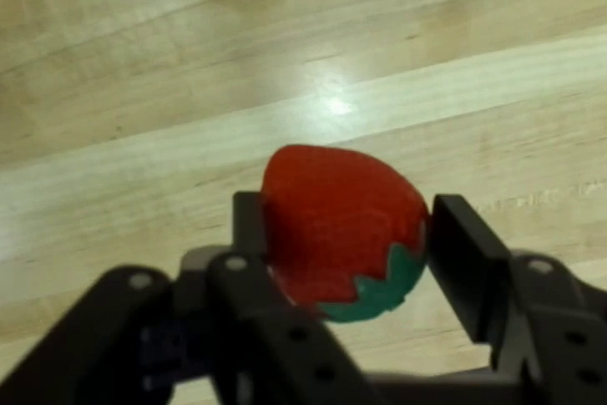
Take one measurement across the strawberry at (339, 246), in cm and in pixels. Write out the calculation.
True size ≈ 4.5 cm
Opposite edges: (333, 321), (349, 149)
Size in the image = √((349 - 333)² + (321 - 149)²) = 173 px
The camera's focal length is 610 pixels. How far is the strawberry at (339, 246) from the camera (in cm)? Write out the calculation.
Depth = focal length · true size / size in the image = 610 · 4.5 / 173 = 15.9 cm
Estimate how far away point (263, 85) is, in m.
0.261
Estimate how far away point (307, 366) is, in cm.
8.8
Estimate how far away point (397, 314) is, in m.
0.336
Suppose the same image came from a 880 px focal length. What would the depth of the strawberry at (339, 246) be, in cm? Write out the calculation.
Depth = focal length · true size / size in the image = 880 · 4.5 / 173 = 22.9 cm
